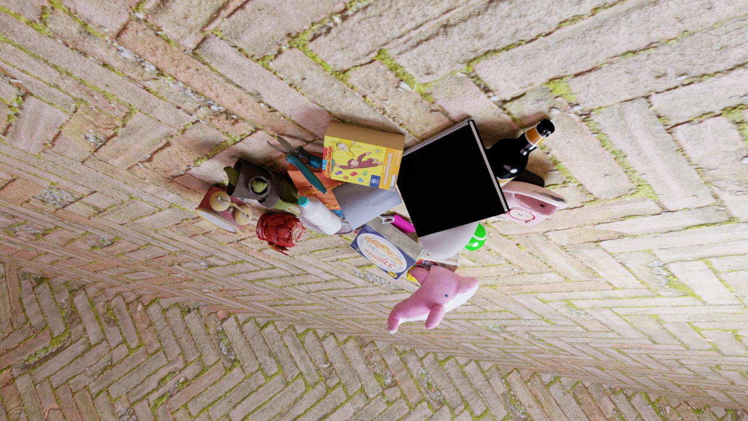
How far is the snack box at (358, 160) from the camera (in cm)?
88.9
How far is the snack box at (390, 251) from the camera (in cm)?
125.2
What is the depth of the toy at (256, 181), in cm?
107.9
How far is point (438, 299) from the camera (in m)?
1.247
